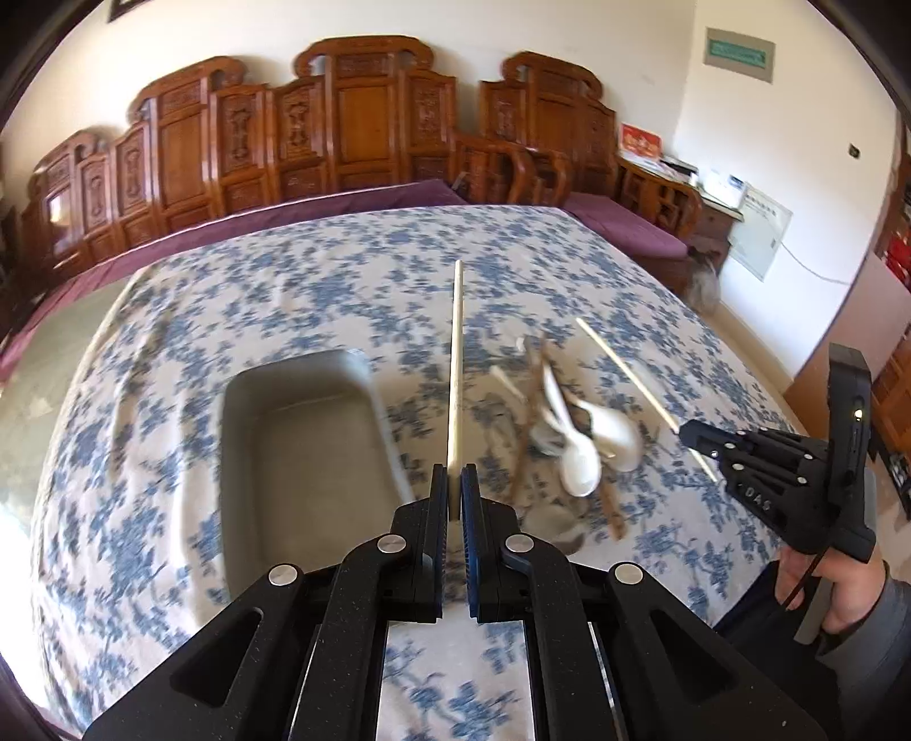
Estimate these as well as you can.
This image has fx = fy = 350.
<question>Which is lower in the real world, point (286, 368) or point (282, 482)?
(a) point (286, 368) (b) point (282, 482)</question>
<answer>b</answer>
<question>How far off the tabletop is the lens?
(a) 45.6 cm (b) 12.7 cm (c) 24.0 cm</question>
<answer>c</answer>
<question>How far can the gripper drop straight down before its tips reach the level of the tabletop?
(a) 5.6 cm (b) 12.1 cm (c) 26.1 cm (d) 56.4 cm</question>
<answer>b</answer>
